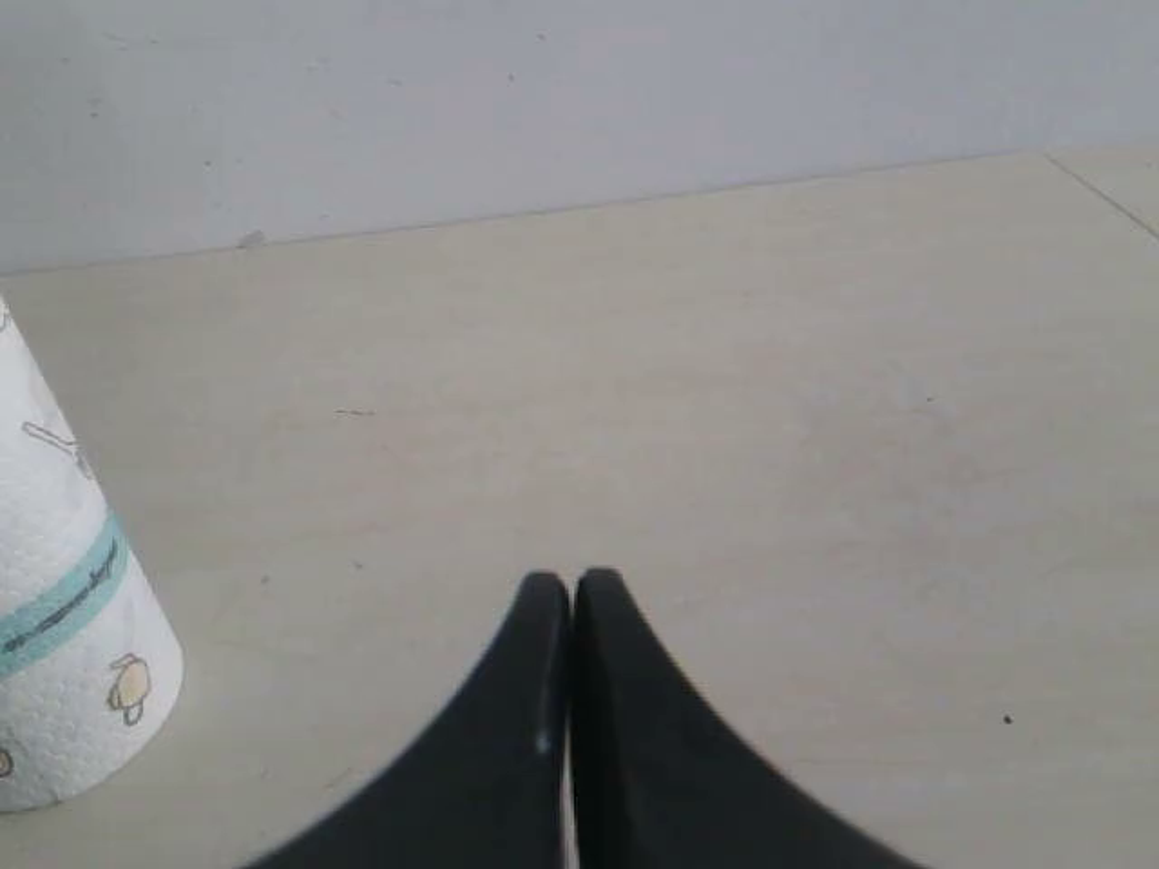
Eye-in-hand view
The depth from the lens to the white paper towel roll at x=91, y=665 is 30 cm.
